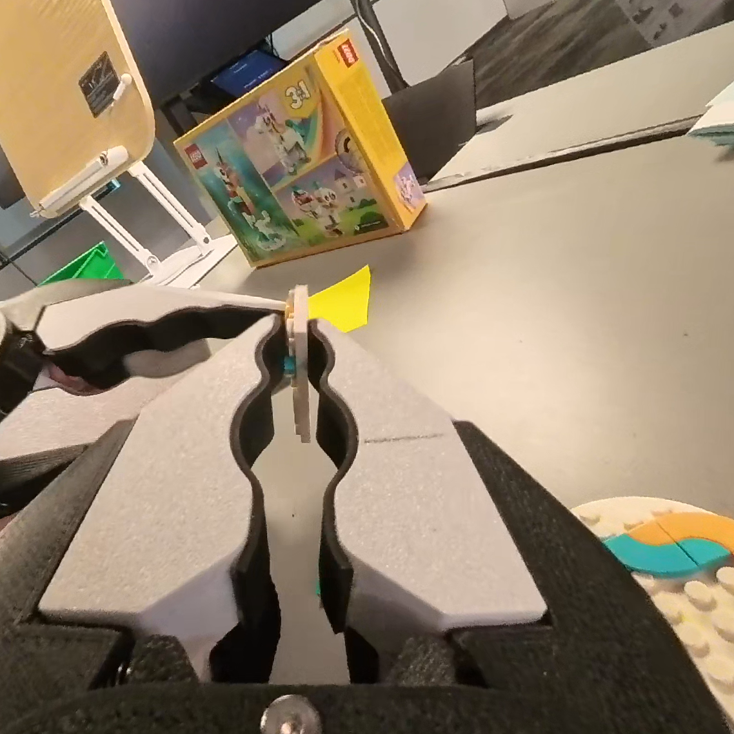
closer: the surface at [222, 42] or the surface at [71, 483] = surface at [71, 483]
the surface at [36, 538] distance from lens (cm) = 6.8
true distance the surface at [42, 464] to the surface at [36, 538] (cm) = 9.3
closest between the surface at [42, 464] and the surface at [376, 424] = surface at [376, 424]
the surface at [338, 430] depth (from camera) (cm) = 10.0
